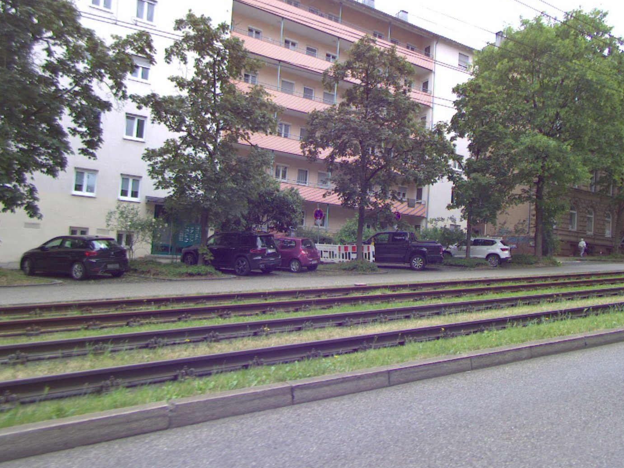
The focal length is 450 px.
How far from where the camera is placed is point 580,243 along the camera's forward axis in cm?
3769

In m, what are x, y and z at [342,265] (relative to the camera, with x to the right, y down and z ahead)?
(1.38, 1.36, 20.22)

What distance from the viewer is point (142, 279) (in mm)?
14535

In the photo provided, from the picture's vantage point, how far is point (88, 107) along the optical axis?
1400cm

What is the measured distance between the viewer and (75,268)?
14.8 metres

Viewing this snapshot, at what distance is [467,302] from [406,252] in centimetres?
1306

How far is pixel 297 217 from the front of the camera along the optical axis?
85.4 feet

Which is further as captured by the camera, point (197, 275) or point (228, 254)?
point (228, 254)

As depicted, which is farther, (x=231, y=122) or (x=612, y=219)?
(x=612, y=219)

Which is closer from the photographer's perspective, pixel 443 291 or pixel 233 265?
pixel 443 291

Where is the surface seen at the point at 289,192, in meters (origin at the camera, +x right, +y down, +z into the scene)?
(-1.27, -2.28, 25.41)

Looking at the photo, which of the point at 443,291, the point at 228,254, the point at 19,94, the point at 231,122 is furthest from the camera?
the point at 228,254

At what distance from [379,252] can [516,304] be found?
42.4ft

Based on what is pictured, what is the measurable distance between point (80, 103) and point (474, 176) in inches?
686

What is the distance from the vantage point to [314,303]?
27.8ft

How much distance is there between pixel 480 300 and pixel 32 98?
1400cm

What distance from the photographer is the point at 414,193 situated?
116 feet

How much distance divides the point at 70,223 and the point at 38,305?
1391 centimetres

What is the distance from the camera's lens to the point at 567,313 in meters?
8.11

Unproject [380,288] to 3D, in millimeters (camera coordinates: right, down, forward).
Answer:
(1749, 1340, 11332)

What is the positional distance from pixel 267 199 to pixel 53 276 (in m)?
11.8

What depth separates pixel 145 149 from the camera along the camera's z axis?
70.4 ft

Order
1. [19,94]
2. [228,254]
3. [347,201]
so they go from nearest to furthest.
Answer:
[19,94]
[228,254]
[347,201]
